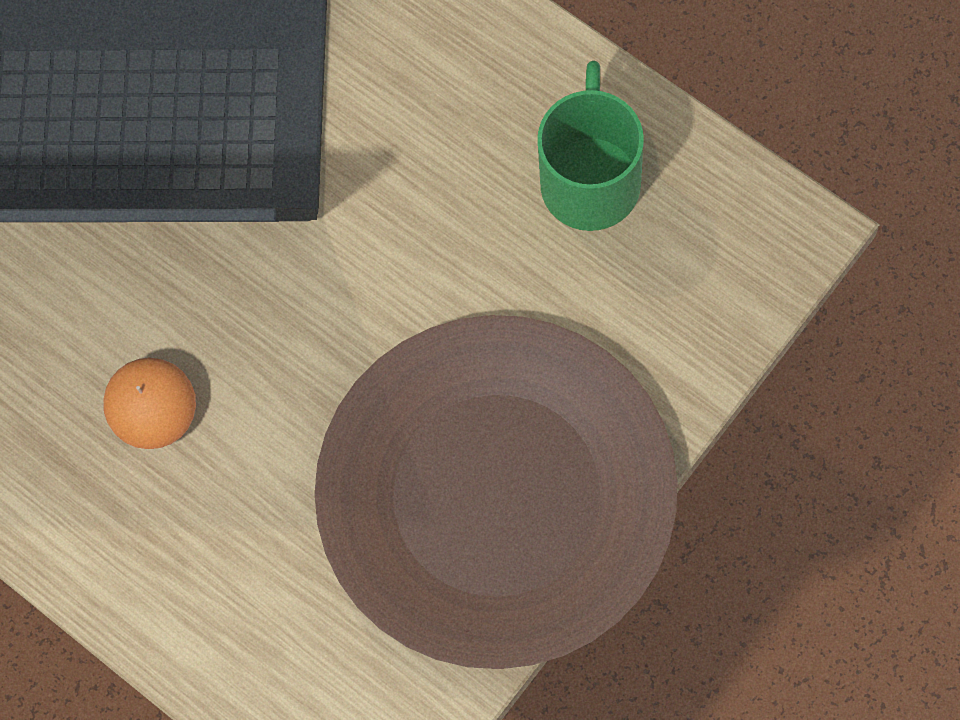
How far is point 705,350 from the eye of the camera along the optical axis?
4.939 feet

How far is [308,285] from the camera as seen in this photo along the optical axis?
5.036 ft

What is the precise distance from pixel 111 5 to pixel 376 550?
46.6cm

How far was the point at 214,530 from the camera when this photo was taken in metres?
1.485

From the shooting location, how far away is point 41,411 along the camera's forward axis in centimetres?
151.7

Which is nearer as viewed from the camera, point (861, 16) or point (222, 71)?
point (222, 71)

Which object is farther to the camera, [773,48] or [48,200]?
[773,48]

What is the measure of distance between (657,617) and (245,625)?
0.768 metres

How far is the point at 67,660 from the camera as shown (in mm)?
2167

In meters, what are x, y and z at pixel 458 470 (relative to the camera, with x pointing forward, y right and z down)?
(1.485, -0.015, 0.077)

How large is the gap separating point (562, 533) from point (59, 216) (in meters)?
0.405

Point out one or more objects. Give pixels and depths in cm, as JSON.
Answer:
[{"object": "plate", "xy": [496, 492], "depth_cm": 147.9}]

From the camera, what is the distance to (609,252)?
153.1cm

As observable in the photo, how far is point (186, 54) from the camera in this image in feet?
5.181

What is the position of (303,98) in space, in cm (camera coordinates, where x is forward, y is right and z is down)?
(156.5, -13.0, -19.3)

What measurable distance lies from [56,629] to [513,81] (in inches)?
35.36

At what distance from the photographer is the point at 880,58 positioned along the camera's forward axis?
2.315 meters

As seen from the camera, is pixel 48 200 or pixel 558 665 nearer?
pixel 48 200
